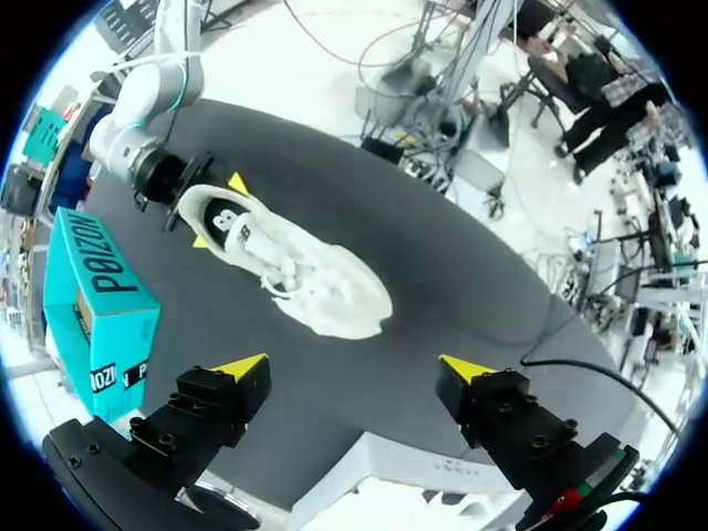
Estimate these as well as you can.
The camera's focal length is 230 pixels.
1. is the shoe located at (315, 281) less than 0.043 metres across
No
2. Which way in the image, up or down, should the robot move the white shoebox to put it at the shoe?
Up
